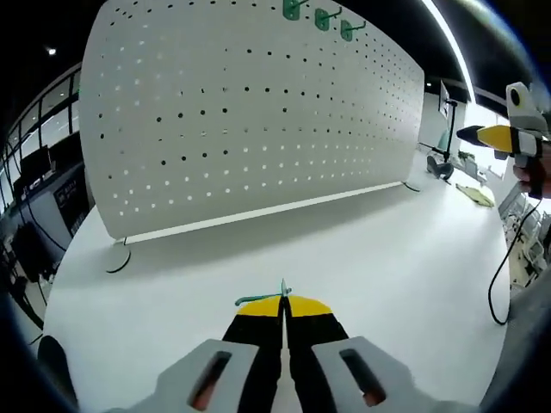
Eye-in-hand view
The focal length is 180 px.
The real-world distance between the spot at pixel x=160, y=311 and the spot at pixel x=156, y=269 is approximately 5.8 centimeters.
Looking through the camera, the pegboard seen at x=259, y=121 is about 20.6 centimeters away.
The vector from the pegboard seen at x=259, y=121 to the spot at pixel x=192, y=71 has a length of 10.6 centimeters.
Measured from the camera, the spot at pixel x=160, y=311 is 12.5 centimeters away.
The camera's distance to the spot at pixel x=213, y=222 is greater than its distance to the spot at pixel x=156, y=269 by 8.6 centimeters.
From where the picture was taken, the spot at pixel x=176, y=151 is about 17.8 centimeters away.
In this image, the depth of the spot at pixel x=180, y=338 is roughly 10.8 centimeters.
